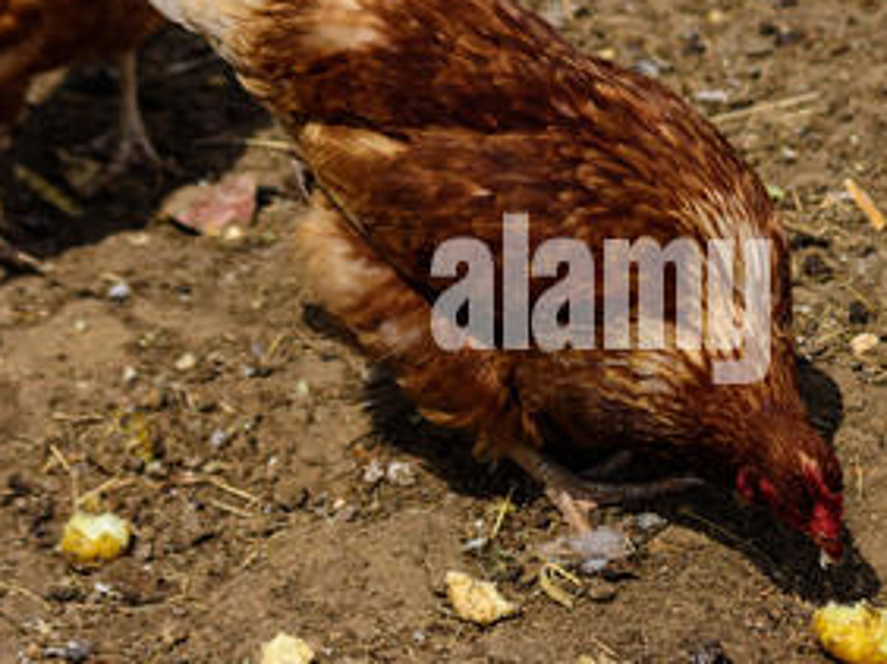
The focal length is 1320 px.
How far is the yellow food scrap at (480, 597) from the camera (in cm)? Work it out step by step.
Edges: (443, 582), (518, 609)
Physical size ≈ 18.4 cm
Apparent size = √((518 − 443)² + (609 − 582)²) = 80 px
Distance = focal length × physical size / apparent size = 1320 × 18.4 / 80 = 303.6 cm
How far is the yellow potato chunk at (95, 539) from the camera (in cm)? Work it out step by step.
Edges: (59, 538), (134, 538)
Physical size ≈ 18.4 cm
Apparent size = 134 − 59 = 75 px
Distance = focal length × physical size / apparent size = 1320 × 18.4 / 75 = 323.8 cm
